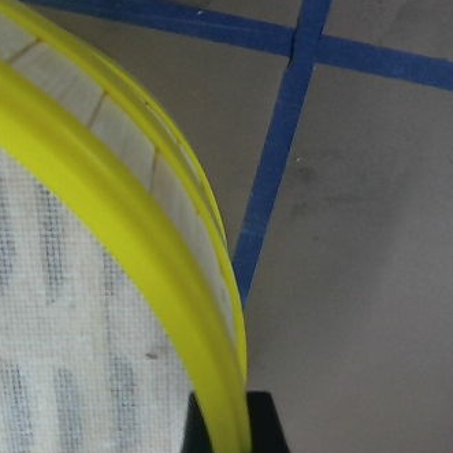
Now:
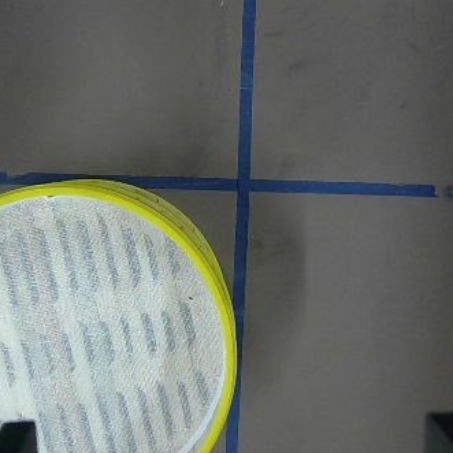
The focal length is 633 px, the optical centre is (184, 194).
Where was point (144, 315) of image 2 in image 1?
[11, 373]
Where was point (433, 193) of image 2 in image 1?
out of view
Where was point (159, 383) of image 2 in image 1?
out of view
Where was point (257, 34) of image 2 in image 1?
out of view
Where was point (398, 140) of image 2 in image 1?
out of view
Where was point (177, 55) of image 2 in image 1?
out of view
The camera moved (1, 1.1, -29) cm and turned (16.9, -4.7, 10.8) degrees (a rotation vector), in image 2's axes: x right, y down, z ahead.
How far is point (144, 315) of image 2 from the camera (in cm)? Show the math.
Same point in image 1: (11, 373)
Lens distortion: small
Without the rotation = (11, 373) rotated by (-16.9, 4.7, -10.8) degrees = (105, 624)
Disparity in y = 624 − 315 = 309 px
Pixels from centre = 624 − 194 = 430 px
Depth = (focal length × move down − pixels from centre × move ahead) ÷ disparity = (633 × 1.1 − 430 × (-29)) ÷ 309 = (696.3 − (-12470)) ÷ 309 = 13166.3 ÷ 309 = 42.6 cm
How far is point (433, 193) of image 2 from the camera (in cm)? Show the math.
Same point in image 1: out of view, so can't triangulate
Estimated depth ≈ 50.9 cm
